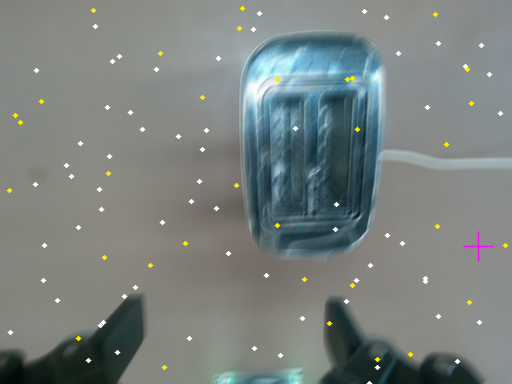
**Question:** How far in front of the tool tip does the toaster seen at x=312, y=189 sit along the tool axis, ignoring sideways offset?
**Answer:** 20.2 centimeters

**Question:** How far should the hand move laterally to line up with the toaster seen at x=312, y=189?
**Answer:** right: 7.7 centimeters

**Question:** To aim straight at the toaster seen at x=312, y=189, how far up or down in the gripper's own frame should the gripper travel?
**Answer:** up: 4.1 centimeters

